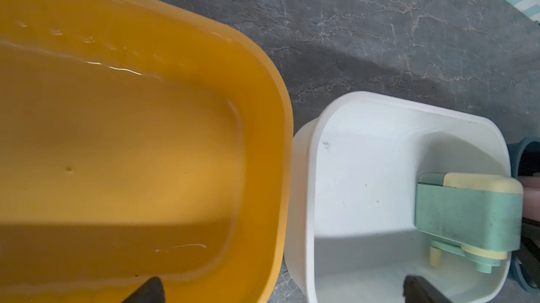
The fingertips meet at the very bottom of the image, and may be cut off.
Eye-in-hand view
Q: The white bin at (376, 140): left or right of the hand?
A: right
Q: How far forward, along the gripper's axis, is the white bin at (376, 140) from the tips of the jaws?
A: 17.5 cm
